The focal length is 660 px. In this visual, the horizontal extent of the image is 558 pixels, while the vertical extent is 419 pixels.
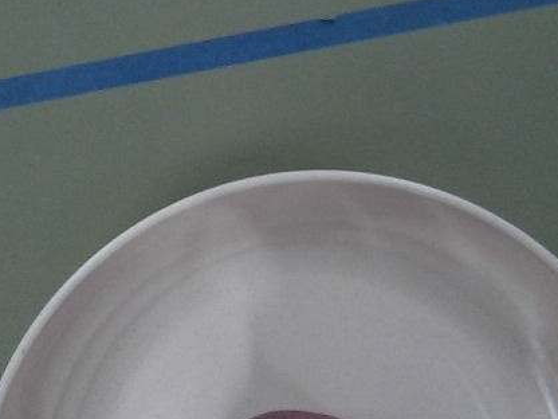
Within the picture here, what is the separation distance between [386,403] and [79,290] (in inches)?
3.68

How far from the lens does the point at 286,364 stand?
191 millimetres

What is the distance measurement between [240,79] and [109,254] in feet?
0.213

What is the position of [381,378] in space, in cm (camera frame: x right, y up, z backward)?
(3.0, -4.9, -19.0)

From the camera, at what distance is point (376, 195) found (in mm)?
181

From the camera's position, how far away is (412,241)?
18.5cm

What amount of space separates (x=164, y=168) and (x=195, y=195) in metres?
0.022

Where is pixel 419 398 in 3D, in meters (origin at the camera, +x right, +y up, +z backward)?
(0.041, -0.055, -0.190)

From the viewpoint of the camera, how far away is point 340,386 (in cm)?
19.0

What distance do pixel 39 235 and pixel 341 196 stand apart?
0.303 feet

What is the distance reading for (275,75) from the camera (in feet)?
0.654

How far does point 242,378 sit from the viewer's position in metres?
0.192

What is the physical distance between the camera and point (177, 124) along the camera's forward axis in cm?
20.0

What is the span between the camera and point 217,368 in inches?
7.58

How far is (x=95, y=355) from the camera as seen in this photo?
19.2 cm

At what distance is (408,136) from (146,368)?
0.104 m

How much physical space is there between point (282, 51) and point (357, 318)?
0.083 metres

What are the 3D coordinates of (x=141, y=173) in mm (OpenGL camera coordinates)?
(-42, 11, -200)
